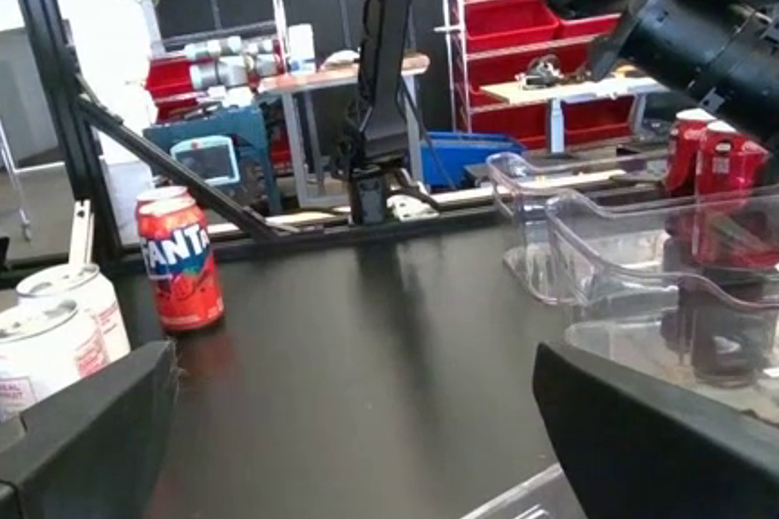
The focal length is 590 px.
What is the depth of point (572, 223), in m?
0.44
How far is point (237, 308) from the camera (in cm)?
61.6
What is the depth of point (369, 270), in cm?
66.2
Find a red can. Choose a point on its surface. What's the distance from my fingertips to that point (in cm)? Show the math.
Where the fingertips would meet: pixel (360, 361), depth ≈ 10.9 cm
Red can: pixel (174, 221), depth ≈ 53.7 cm
Ahead = object depth − fingertip depth = 53.7 − 10.9 = 42.8 cm
Right of the fingertips ≈ -12.9 cm
Down from the fingertips ≈ -5.5 cm
Total distance = √(ahead² + right² + down²) = √(42.8² + (-12.9)² + (-5.5)²) = 45.0 cm
